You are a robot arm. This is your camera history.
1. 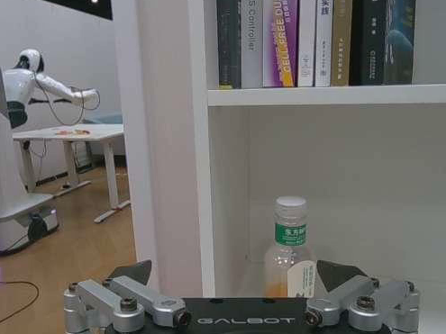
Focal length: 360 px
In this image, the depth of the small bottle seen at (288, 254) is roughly 43 cm.
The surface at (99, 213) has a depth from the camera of 296 cm.
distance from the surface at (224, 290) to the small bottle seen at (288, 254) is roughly 12 cm
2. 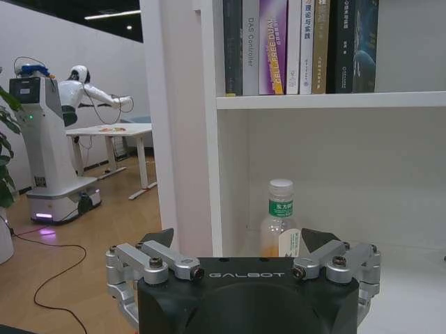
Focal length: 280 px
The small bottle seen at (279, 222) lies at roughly 43 cm from the camera.
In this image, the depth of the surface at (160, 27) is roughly 60 cm.
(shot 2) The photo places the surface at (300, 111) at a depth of 57 cm.
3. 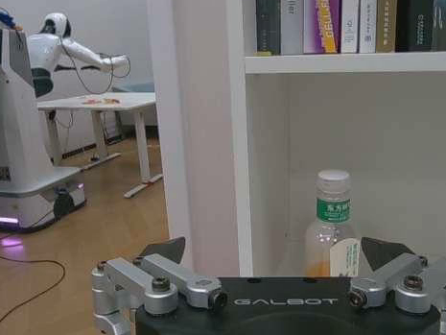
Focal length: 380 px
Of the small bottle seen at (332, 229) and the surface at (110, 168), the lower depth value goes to the small bottle seen at (332, 229).
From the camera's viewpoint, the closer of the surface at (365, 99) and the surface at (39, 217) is the surface at (365, 99).
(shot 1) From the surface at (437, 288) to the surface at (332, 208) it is 21 cm.
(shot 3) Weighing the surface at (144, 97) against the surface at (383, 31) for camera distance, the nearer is the surface at (383, 31).
